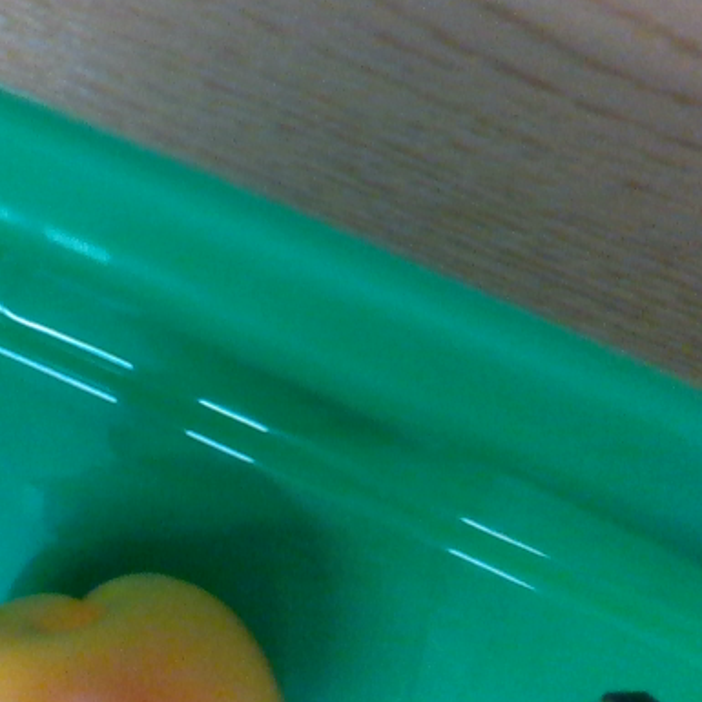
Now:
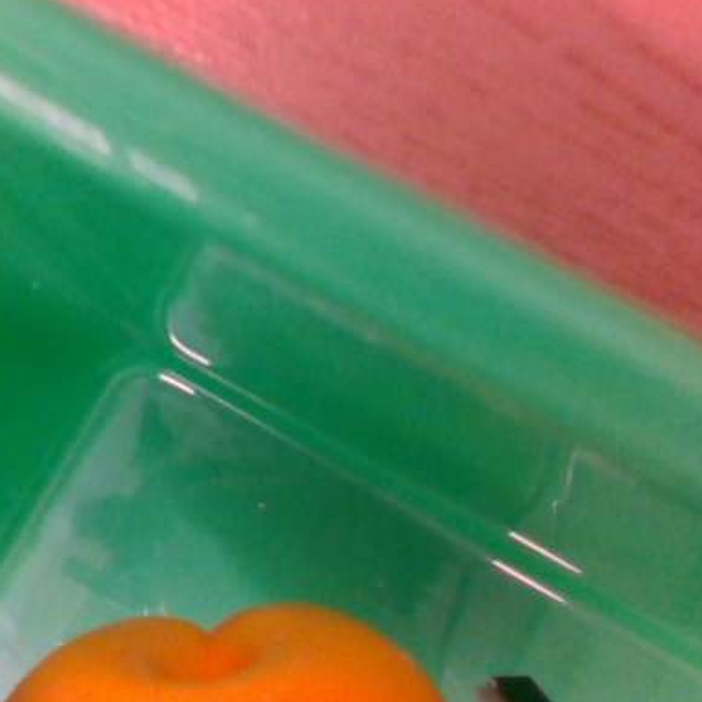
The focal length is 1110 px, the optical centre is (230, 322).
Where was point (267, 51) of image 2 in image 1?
[62, 7]
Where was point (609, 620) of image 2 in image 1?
[448, 544]
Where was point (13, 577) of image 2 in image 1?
out of view
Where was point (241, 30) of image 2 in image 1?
out of view
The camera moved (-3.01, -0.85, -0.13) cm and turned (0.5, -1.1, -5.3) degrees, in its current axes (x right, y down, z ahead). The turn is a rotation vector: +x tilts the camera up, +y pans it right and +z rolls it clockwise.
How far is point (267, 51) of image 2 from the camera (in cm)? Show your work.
Match in image 1: (62, 7)
Lens distortion: small
Without the rotation = (62, 7) rotated by (-0.5, 1.1, 5.3) degrees = (113, 5)
Shift in x = 113 - 267 = -154 px
Pixels from centre = 113 - 230 = -117 px
Depth = (focal length * move right - pixels from centre * move ahead) / shift = (1110 * (-3.01) - (-117) * (-0.13)) / (-154) = (-3341.1 - 15.21) / (-154) = -3356.31 / (-154) = 21.8 cm
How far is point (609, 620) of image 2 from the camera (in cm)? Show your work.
Match in image 1: (448, 544)
Lens distortion: small
Without the rotation = (448, 544) rotated by (-0.5, 1.1, 5.3) degrees = (449, 575)
Shift in x = 449 - 609 = -160 px
Pixels from centre = 449 - 230 = 219 px
Depth = (focal length * move right - pixels from centre * move ahead) / shift = (1110 * (-3.01) - 219 * (-0.13)) / (-160) = (-3341.1 - (-28.47)) / (-160) = -3312.63 / (-160) = 20.7 cm
